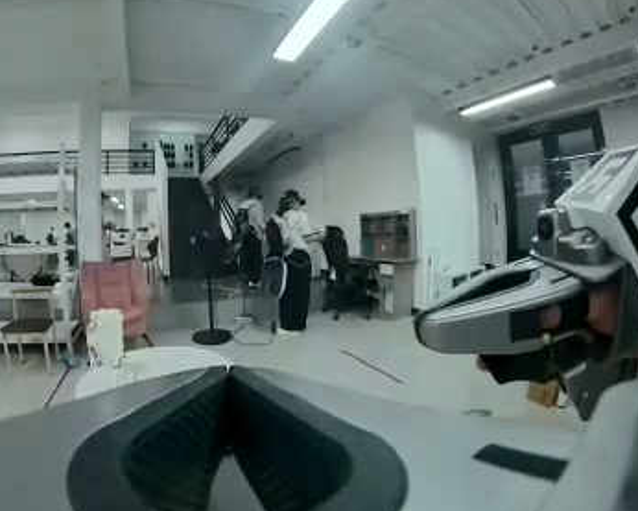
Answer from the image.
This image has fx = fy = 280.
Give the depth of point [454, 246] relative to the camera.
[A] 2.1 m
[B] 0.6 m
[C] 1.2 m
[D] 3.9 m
[D] 3.9 m

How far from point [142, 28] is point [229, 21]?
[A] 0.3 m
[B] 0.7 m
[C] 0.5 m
[B] 0.7 m

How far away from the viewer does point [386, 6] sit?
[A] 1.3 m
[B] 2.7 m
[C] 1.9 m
[C] 1.9 m

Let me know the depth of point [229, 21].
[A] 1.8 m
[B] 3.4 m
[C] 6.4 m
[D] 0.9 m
[A] 1.8 m

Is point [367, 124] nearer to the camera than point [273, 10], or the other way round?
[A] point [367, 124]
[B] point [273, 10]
[B] point [273, 10]

